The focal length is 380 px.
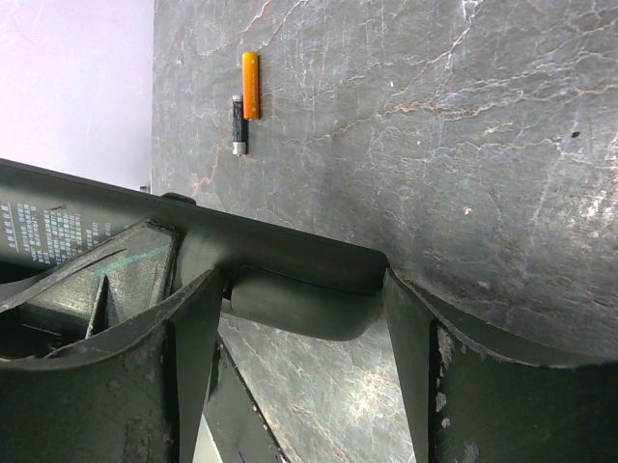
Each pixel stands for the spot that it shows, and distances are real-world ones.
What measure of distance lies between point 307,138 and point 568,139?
0.432ft

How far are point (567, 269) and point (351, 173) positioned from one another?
0.100m

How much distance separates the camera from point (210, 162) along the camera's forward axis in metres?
0.346

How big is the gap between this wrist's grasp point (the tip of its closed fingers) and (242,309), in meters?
0.028

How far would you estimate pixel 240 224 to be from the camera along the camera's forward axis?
0.149 meters

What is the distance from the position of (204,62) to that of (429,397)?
33.8cm

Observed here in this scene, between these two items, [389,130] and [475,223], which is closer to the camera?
[475,223]

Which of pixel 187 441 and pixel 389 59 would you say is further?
pixel 389 59

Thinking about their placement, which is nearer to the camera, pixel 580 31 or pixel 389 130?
pixel 580 31

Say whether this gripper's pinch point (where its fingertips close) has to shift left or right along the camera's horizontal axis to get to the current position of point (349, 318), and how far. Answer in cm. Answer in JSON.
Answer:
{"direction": "right", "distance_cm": 1.9}

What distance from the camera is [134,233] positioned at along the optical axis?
13.7cm

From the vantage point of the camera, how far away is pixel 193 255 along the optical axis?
14.5 cm

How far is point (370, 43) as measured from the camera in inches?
6.46

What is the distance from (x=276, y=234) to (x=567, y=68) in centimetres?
10.6

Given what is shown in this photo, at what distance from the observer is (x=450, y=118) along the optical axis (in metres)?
0.134

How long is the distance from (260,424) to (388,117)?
252 millimetres

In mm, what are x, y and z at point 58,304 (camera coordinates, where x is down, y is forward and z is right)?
(30, 156, -104)

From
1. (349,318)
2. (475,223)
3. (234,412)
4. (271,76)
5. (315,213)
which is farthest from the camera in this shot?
(234,412)

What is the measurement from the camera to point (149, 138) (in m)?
0.610

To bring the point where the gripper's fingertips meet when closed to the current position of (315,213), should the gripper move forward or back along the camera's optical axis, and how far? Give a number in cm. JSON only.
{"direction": "forward", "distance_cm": 6.0}

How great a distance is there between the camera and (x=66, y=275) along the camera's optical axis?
14.4 cm

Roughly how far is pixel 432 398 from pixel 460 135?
87 mm

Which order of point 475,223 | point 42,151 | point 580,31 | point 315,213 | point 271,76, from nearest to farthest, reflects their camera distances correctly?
point 580,31 < point 475,223 < point 315,213 < point 271,76 < point 42,151

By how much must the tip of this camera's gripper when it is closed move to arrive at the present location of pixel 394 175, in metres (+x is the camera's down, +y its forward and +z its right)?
(-0.042, 0.009, 0.039)

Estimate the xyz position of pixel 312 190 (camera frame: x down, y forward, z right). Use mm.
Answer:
(-23, 211, 3)

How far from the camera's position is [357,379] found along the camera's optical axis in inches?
7.45

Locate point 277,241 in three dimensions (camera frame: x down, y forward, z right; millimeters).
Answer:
(4, 148, -12)
